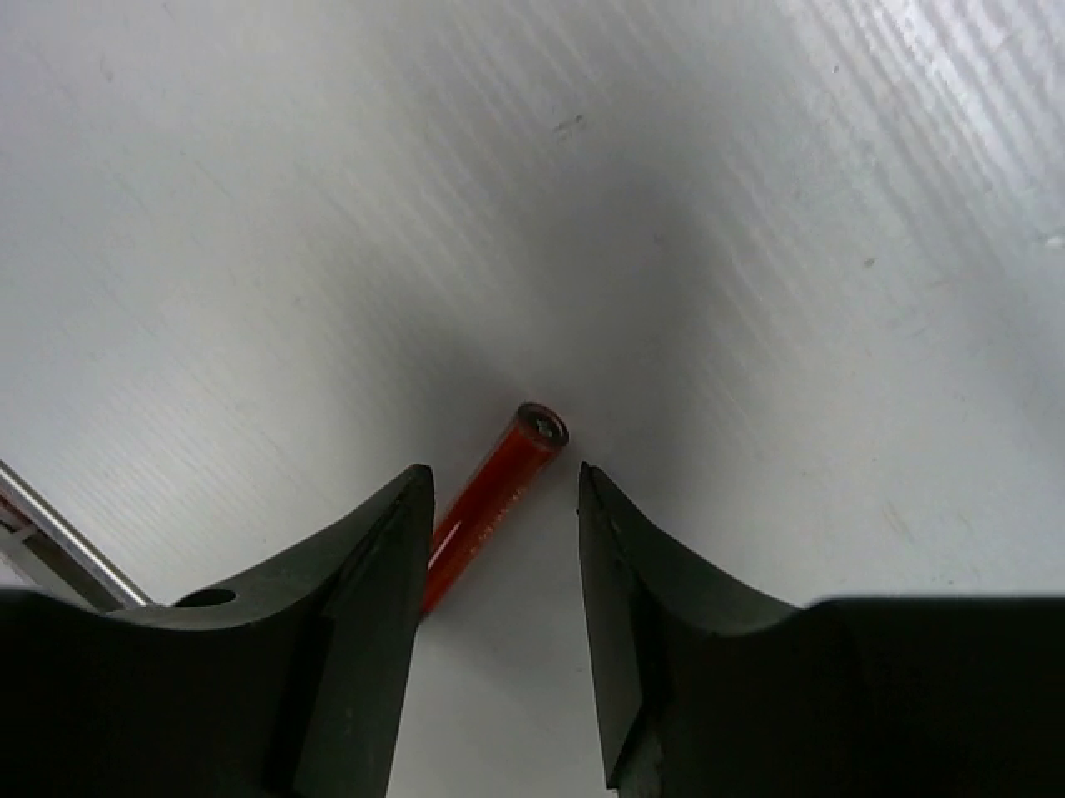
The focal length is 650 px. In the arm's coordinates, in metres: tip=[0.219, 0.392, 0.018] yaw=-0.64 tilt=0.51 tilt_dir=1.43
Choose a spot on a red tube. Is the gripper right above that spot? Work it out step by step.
Red tube: pixel (534, 436)
Going straight down, the gripper lands at: (505, 481)
Offset right in the image ≈ 0.007 m
Offset up in the image ≈ 0.013 m
Image right, in the arm's axes = (cos(yaw), sin(yaw)) = (cos(-0.64), sin(-0.64)) = (0.802, -0.597)
Image up, in the arm's axes = (-sin(yaw), cos(yaw)) = (0.597, 0.802)
Move = offset right · image right + offset up · image up = 0.007 · (0.802, -0.597) + 0.013 · (0.597, 0.802) = (0.013, 0.006) m
New position = tip + move = (0.219, 0.392) + (0.013, 0.006) = (0.232, 0.398) m
Length of the move = √(0.013² + 0.006²) = 0.014 m
Lined up (within 0.02 m)? 0.014 < 0.02, so yes
